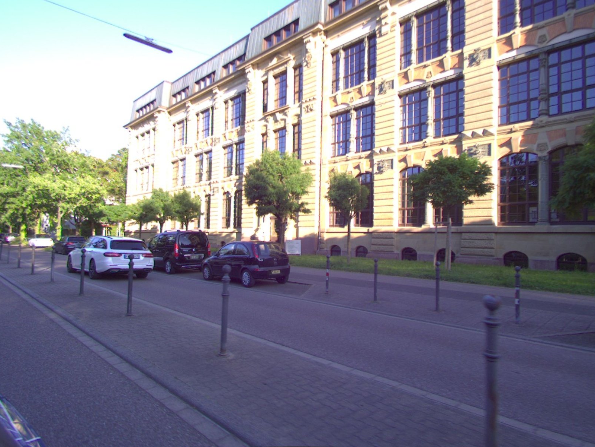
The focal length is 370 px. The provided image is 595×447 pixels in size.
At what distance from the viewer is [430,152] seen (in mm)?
21252

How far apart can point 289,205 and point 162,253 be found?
9650mm

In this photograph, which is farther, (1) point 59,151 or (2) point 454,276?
(1) point 59,151

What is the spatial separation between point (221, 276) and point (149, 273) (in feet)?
8.65

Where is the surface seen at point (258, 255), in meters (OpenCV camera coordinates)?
(-1.21, 0.98, 11.58)

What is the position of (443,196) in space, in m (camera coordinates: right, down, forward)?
(5.71, -1.01, 14.46)

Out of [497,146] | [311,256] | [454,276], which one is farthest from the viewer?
[311,256]

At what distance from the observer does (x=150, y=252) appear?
11.9 metres

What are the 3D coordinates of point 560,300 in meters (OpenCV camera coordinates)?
(6.55, 1.85, 9.26)

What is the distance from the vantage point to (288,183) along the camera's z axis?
20.5 meters

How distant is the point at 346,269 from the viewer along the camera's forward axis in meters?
16.7

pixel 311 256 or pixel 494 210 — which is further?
pixel 311 256

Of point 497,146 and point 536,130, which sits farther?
point 497,146

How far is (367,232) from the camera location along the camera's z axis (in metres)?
24.0

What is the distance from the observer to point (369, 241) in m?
23.8

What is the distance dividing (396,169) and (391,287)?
12948 millimetres

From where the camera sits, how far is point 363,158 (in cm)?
2461

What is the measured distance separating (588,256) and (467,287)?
332 inches

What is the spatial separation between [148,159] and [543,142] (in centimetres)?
4331

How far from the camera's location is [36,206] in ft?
142

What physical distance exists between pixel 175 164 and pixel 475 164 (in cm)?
3899

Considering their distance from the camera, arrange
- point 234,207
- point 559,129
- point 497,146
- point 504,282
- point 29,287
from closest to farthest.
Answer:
point 29,287 → point 504,282 → point 559,129 → point 497,146 → point 234,207

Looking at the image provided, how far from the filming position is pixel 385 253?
22.7 metres
